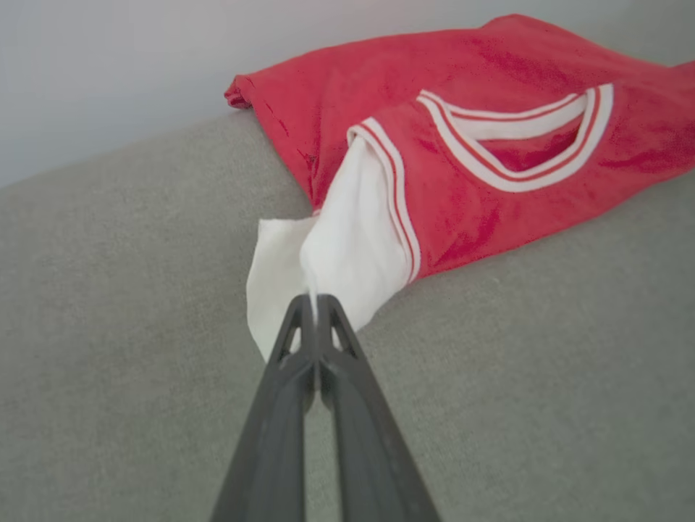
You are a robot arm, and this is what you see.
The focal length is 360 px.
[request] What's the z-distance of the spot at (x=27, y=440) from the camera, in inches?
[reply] 7.5
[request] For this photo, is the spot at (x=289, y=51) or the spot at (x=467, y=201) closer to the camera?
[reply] spot at (x=467, y=201)
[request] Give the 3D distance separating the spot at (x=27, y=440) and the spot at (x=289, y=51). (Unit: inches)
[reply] 16.1
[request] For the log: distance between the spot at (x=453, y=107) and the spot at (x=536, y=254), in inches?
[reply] 4.9
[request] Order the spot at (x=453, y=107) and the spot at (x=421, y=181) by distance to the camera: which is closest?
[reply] spot at (x=421, y=181)
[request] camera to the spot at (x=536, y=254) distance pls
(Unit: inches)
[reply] 10.5
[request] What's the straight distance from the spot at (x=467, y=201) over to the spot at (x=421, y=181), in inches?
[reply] 1.5
